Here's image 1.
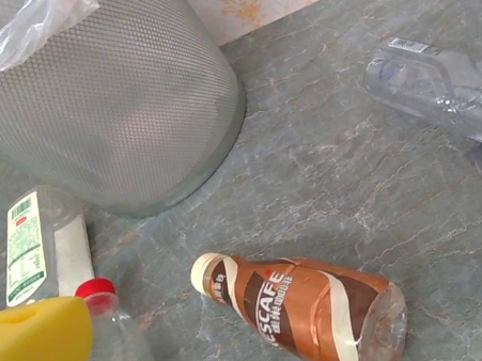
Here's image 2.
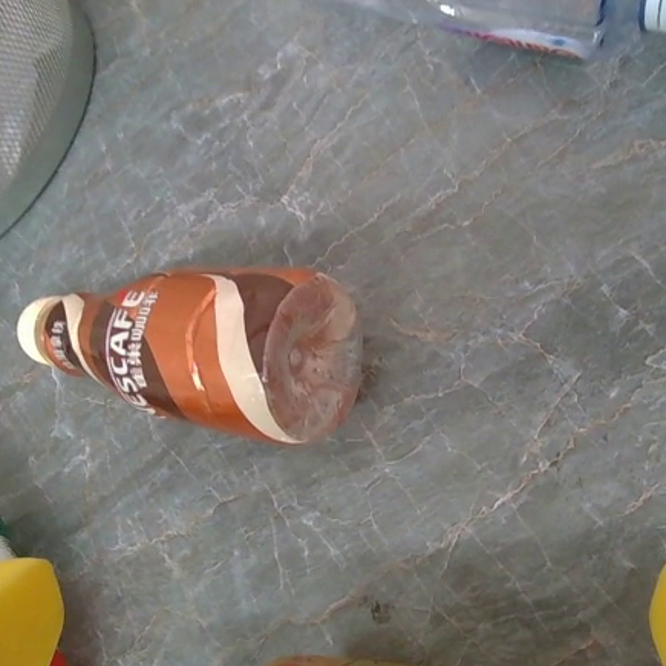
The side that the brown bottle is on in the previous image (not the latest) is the right.
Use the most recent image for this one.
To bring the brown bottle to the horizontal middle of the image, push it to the right.
